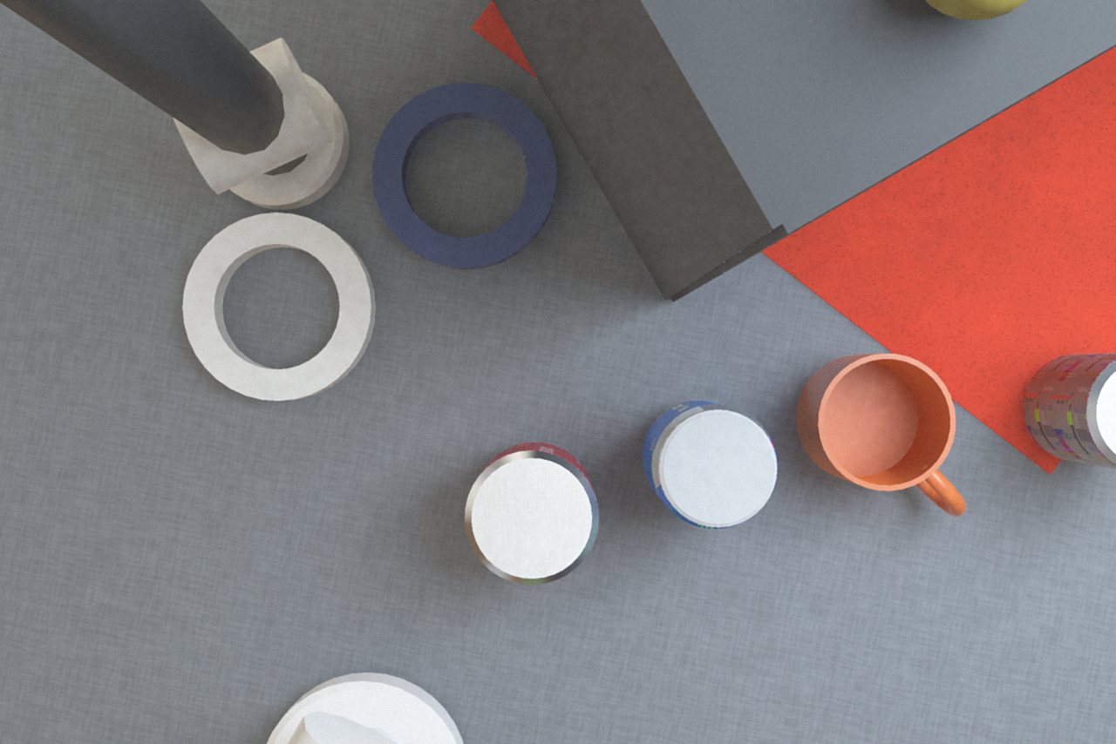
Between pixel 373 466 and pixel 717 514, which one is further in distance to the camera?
pixel 373 466

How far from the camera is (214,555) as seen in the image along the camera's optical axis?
956mm

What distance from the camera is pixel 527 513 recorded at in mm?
846

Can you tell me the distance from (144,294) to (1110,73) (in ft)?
2.009

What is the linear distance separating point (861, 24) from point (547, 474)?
1.363 feet

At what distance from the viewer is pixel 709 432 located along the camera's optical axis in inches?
32.66

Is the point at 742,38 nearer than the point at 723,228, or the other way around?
the point at 742,38

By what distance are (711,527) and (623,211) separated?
191 mm

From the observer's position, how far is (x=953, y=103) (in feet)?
1.567

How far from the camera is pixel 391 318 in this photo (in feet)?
3.138

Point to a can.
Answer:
(532, 514)

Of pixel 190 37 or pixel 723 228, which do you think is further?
pixel 190 37

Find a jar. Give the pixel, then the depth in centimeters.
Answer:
[710, 463], 83.0 centimeters

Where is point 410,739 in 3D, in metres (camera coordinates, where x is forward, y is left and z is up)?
(0.921, 0.088, -0.219)

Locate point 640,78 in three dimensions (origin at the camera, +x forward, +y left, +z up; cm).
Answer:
(56.4, -3.0, 10.7)

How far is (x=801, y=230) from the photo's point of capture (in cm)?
95.4

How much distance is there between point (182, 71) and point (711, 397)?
42.9 centimetres

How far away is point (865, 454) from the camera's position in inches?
37.49

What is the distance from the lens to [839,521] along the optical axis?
3.138 feet
